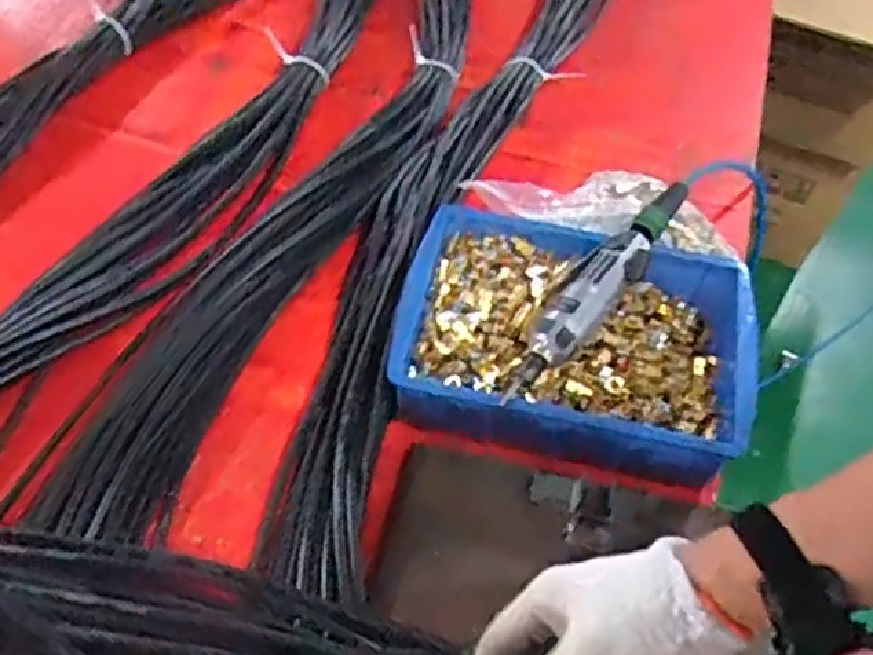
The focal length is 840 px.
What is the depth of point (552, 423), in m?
0.720
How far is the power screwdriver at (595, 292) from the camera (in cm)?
73.6
